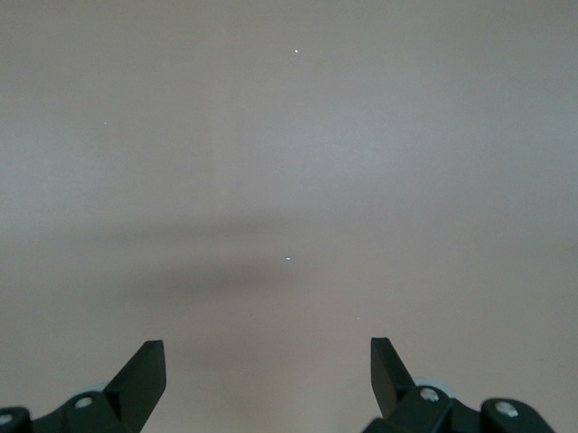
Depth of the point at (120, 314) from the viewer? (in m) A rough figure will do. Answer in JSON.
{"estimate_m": 0.62}
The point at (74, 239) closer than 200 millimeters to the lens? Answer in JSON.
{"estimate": false}
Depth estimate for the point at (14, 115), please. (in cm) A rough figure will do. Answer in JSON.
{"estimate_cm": 58}
